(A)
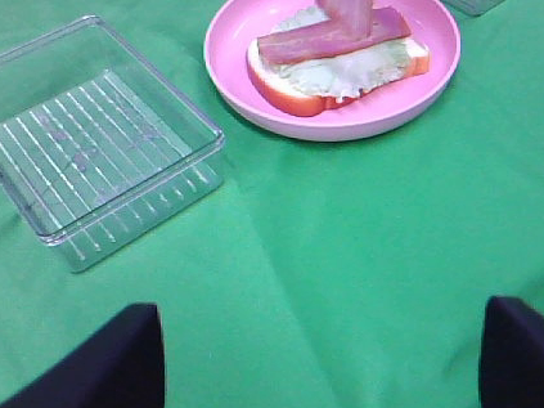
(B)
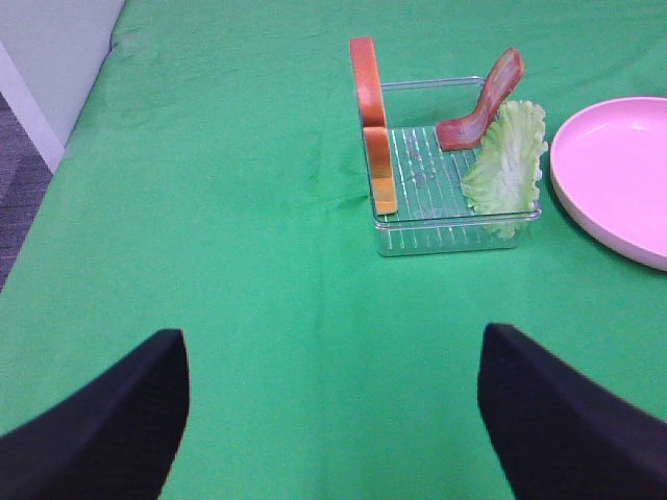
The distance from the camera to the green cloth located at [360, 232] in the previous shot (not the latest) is 43.2 cm.
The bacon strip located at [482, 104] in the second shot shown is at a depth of 51.4 cm.
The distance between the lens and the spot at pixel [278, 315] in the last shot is 41.2 cm.
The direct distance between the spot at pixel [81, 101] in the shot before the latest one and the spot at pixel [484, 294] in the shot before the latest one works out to 35.3 cm.
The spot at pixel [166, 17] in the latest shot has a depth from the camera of 73.7 cm.
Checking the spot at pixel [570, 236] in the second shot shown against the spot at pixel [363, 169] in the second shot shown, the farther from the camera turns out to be the spot at pixel [363, 169] in the second shot shown.
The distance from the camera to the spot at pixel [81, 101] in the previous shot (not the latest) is 53.7 cm.
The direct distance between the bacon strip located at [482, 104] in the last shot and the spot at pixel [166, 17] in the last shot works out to 47.8 cm.
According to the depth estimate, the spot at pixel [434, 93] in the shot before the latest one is 47.0 cm from the camera.
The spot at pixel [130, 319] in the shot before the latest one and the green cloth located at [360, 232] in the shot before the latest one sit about 33.3 cm from each other.
